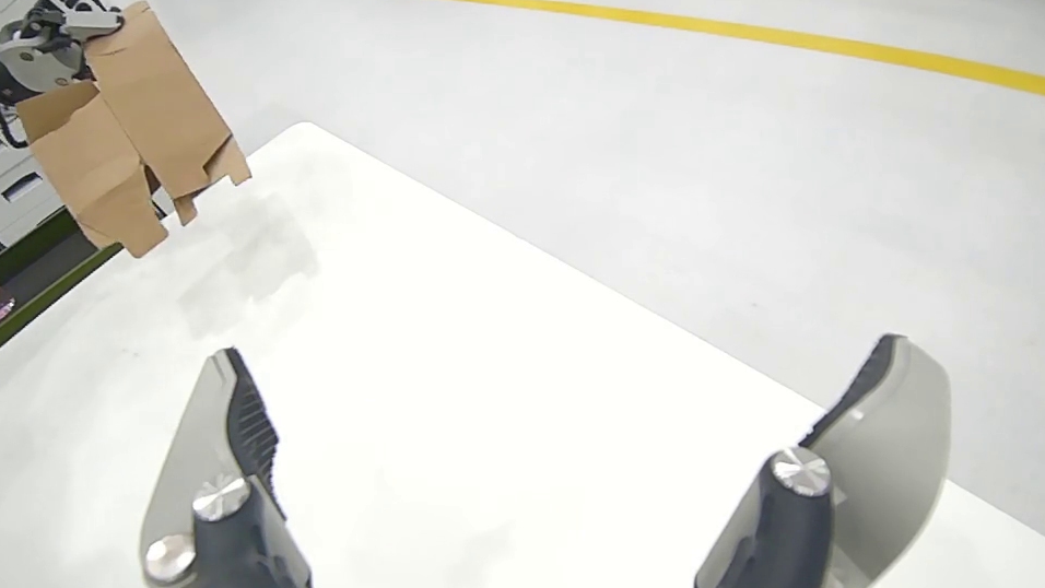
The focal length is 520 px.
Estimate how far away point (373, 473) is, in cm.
37.9
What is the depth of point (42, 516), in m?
0.43
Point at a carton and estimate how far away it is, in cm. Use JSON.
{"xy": [129, 131], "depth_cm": 46.0}
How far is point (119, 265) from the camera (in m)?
0.63
